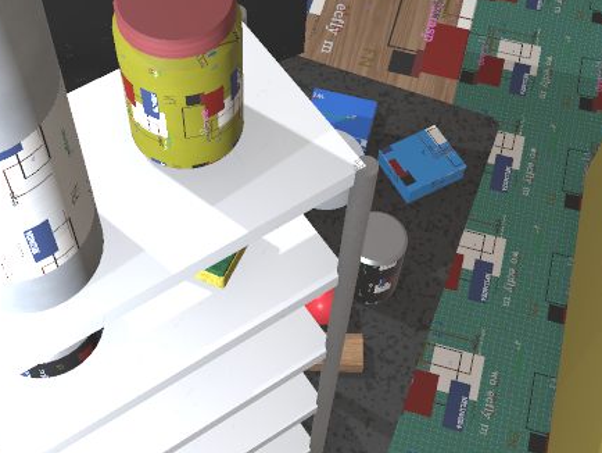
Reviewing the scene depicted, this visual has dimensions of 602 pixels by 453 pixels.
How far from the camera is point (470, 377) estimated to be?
200.3cm

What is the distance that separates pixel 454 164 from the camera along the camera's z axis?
129.0 cm

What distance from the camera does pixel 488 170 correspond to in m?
2.263

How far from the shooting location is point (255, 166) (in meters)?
0.607

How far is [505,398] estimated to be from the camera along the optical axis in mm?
1984

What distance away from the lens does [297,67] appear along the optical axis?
140.2 cm

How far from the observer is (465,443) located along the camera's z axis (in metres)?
1.932

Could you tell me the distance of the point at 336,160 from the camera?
0.612 m

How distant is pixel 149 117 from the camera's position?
1.829 ft
